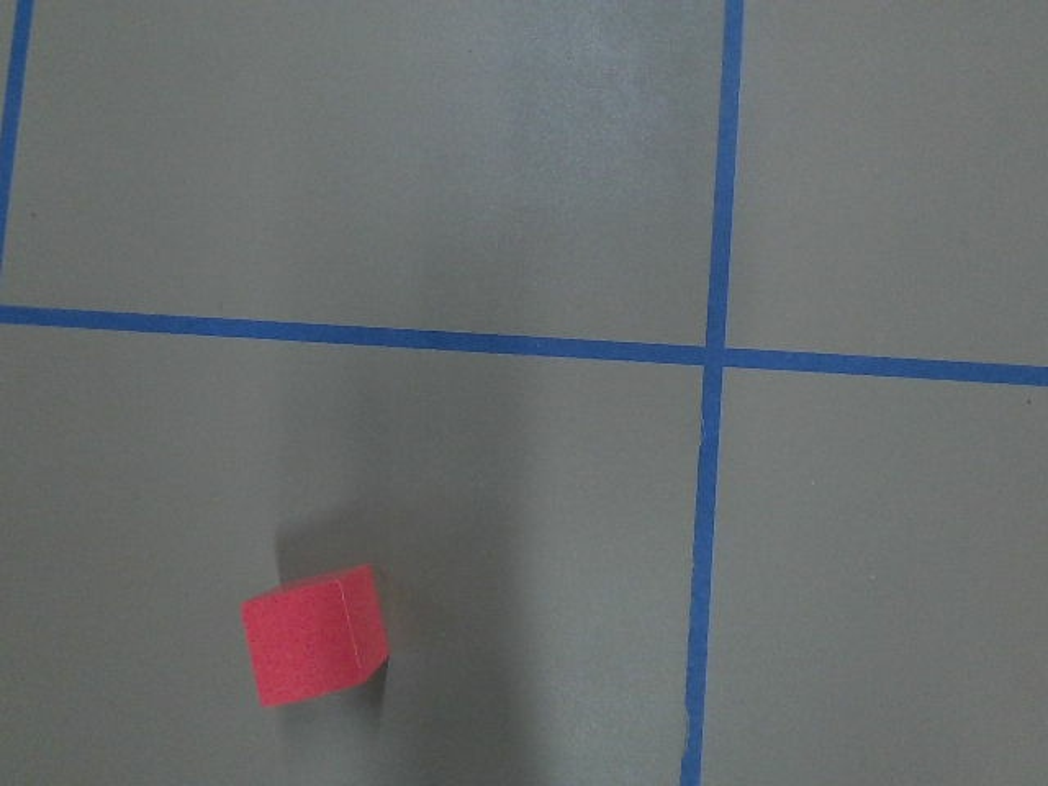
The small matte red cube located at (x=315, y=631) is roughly 0.066 m across.
